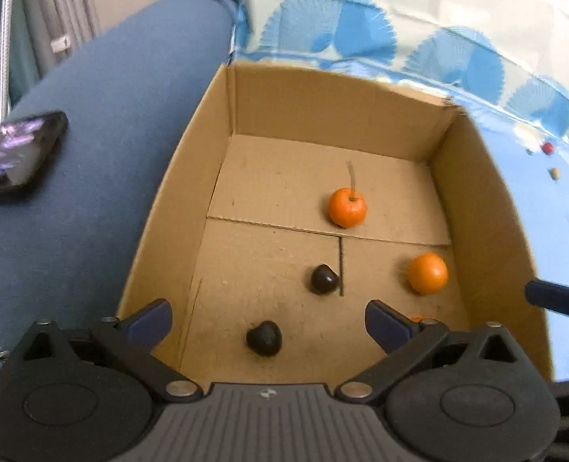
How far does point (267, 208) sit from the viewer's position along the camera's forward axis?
0.301m

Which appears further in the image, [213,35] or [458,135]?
[213,35]

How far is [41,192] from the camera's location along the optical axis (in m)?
0.142

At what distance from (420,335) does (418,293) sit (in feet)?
0.654

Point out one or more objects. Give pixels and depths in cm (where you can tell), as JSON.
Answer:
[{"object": "cardboard box", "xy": [183, 187], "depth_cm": 21.4}, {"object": "phone", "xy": [7, 155]}, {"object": "blue cushion", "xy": [91, 211], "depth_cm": 17.0}, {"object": "small orange", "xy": [428, 274], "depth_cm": 24.6}, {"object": "stemmed orange", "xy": [347, 208], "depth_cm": 27.7}]

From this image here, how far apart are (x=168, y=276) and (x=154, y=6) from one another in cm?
46.5

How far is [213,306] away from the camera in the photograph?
242 millimetres

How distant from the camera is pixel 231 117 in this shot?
332 millimetres

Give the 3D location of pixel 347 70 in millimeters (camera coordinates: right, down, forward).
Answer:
(131, -324, 528)

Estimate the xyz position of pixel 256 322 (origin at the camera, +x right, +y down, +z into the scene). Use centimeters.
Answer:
(-2.3, 7.6, 23.9)

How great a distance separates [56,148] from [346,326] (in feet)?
0.871

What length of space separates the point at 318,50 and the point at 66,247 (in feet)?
1.826

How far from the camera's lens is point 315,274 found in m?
0.252

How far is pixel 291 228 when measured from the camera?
292mm

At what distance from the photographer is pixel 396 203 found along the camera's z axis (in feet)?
1.056

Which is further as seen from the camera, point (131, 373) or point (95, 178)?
point (95, 178)

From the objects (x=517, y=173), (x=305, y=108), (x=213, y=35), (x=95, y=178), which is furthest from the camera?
(x=517, y=173)

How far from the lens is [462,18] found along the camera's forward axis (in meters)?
0.410
